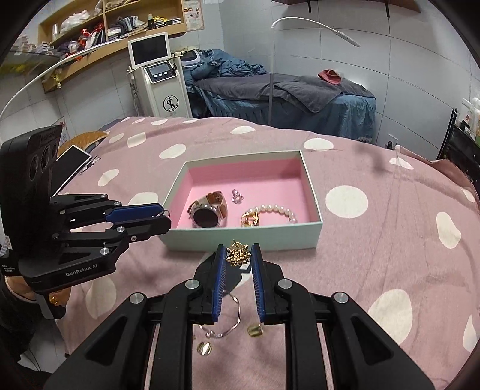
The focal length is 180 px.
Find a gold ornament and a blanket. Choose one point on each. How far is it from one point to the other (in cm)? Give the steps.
Gold ornament: pixel (237, 255), depth ≈ 12.7 cm
Blanket: pixel (375, 270), depth ≈ 15.7 cm
Offset in the image plane ≈ 16.1 cm
Depth offset = 15.7 − 12.7 = 3.0 cm
Distance = √(offset in the image plane² + depth offset²) = √(16.1² + 3.0²) = 16.4 cm
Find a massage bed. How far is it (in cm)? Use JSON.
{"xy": [285, 90], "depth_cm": 72.8}
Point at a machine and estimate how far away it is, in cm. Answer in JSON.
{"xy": [162, 81], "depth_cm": 110.4}
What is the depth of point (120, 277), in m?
0.199
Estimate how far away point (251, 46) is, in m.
1.599
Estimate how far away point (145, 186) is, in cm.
34.3
